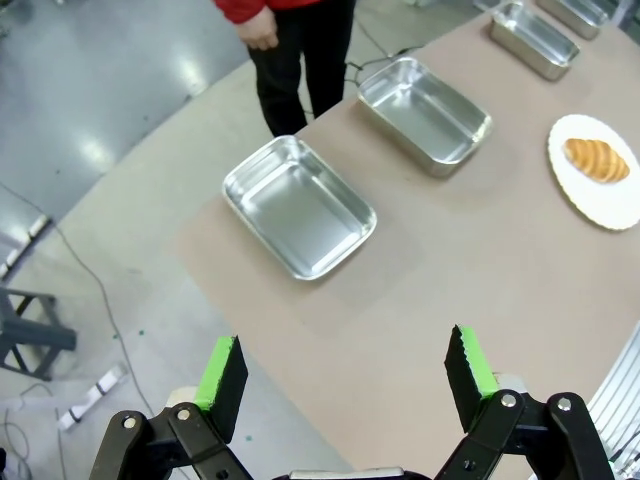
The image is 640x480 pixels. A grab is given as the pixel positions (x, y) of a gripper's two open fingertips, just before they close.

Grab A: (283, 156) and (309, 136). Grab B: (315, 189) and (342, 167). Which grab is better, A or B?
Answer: B

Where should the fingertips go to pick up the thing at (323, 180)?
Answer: [[318, 191], [324, 152]]

